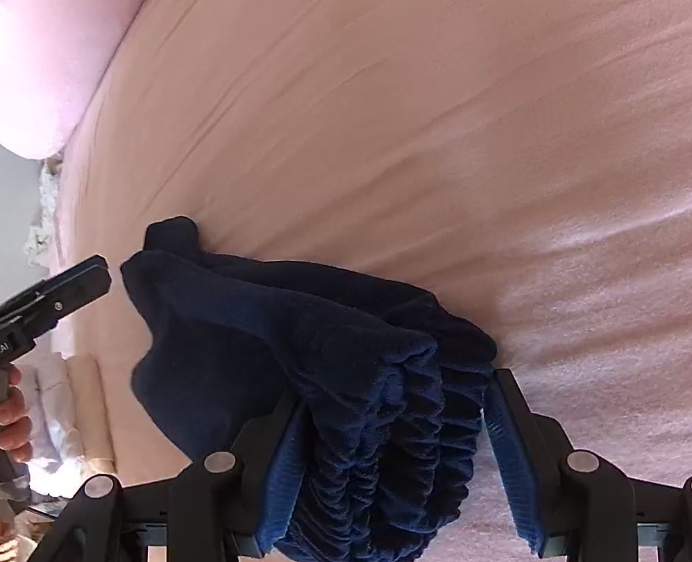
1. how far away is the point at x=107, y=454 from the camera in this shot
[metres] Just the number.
0.421
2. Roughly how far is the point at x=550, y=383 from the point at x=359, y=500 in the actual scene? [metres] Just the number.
0.064
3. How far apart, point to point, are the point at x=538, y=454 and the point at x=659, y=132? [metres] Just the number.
0.091
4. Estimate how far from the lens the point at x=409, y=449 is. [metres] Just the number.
0.106
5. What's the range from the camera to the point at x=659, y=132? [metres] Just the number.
0.089
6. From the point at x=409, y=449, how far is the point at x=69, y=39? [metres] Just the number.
0.923
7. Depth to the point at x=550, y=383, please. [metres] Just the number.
0.112
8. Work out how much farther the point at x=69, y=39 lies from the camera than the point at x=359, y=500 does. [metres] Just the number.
0.510
